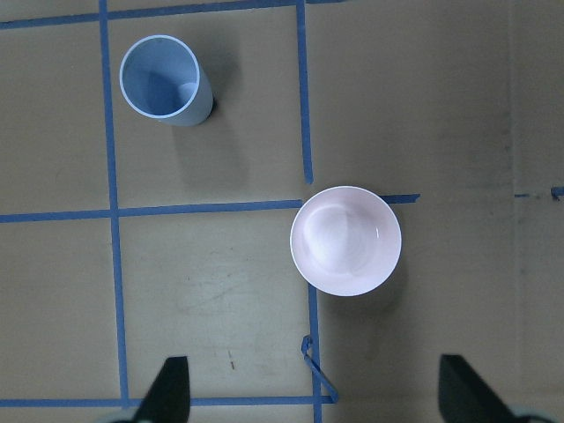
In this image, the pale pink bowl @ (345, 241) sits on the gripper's right.
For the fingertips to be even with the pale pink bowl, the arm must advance 323 millimetres.
